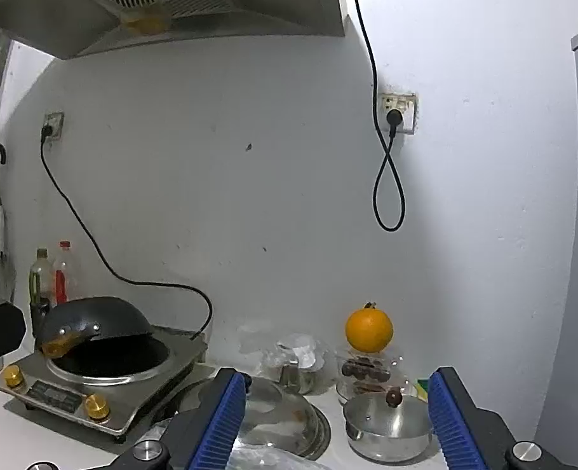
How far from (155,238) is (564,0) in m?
1.28

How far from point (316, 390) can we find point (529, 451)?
819mm

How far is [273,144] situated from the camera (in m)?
0.90

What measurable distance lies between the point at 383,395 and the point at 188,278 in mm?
552

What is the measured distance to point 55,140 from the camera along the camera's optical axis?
40.83 inches

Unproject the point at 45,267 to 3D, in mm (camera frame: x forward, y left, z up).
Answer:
(956, 696, -73)

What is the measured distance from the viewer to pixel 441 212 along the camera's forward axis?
0.83 meters

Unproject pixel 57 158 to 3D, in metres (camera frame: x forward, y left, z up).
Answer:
(1.035, 0.713, 0.245)

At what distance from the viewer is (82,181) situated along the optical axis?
3.331 ft

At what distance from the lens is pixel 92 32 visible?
92.3 cm

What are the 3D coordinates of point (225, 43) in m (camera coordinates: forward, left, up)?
(0.917, 0.173, 0.492)

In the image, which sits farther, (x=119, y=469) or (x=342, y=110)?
(x=342, y=110)

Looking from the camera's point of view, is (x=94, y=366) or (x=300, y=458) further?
(x=94, y=366)

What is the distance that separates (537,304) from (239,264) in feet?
2.37

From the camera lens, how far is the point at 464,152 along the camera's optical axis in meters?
0.81

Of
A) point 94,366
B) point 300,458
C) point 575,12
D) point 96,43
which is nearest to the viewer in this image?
point 300,458

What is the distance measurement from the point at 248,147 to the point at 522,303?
0.75 metres

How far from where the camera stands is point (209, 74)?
92.8 cm

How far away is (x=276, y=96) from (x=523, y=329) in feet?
2.66

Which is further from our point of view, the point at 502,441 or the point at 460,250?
the point at 460,250

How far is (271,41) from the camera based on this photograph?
89.3 centimetres

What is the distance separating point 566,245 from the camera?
763 mm

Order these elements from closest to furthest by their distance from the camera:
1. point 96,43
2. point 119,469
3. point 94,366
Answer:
1. point 119,469
2. point 94,366
3. point 96,43
